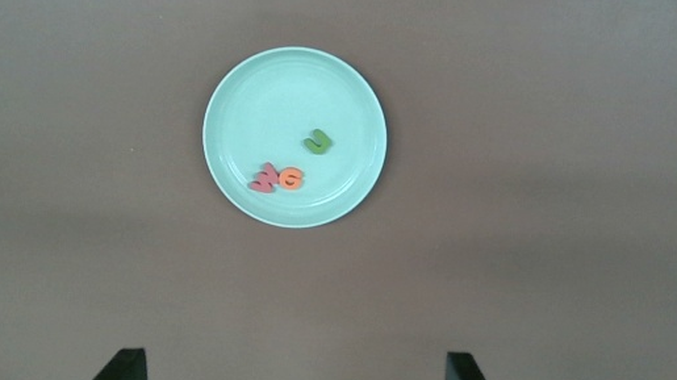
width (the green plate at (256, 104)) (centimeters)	19.9
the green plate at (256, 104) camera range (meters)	0.557
